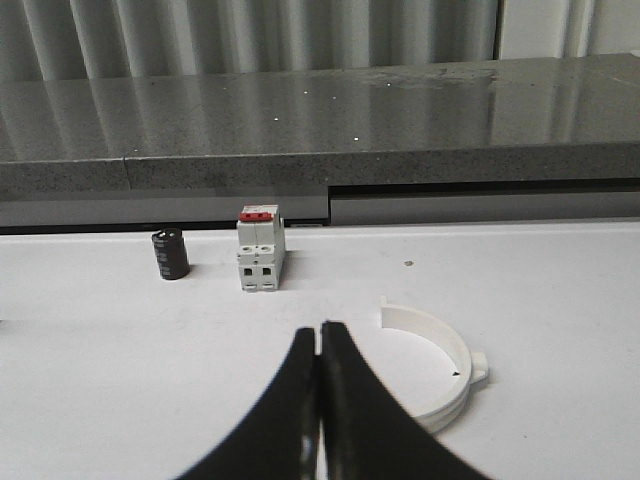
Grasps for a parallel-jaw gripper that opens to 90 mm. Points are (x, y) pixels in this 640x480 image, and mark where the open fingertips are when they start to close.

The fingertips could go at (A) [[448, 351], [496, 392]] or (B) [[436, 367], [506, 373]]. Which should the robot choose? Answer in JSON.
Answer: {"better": "B", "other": "finger_hits_object"}

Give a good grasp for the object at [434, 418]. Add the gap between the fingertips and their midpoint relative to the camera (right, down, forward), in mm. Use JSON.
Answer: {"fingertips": [[425, 355], [486, 353]], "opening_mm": 45, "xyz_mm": [106, 96, 377]}

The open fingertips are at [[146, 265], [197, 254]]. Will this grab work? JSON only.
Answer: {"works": true}

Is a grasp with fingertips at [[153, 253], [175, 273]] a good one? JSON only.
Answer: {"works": true}

